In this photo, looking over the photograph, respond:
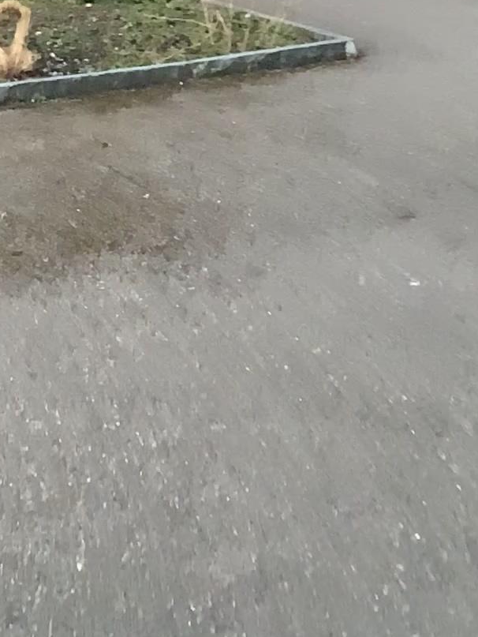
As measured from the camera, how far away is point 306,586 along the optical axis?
2324mm

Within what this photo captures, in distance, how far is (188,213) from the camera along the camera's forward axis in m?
3.98

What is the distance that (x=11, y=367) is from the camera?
122 inches

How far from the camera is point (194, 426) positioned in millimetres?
2824

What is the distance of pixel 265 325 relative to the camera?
3.27 m

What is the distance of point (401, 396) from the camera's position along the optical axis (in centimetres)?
293

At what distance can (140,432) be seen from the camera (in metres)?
2.80
